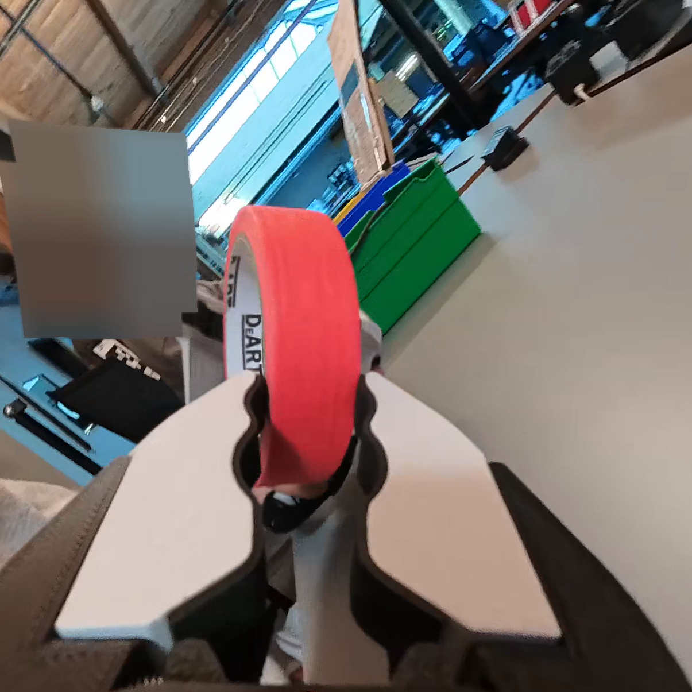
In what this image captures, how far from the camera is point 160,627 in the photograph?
2.25 inches

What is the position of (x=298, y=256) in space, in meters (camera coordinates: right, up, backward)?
(-0.014, 0.023, -0.130)

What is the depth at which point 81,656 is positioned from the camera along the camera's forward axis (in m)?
0.05

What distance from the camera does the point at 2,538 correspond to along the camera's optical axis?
32.1cm

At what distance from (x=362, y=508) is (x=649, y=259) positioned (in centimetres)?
22.9

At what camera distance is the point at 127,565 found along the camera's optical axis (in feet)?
0.21

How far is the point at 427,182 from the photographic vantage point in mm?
554

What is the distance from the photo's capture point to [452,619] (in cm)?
6.2

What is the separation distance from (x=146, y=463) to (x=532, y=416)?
21.8 cm

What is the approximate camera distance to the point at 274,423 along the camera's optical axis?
4.95 inches

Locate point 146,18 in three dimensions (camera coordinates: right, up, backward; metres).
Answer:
(-1.985, 3.142, -4.835)

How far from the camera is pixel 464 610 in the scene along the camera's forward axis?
64 millimetres
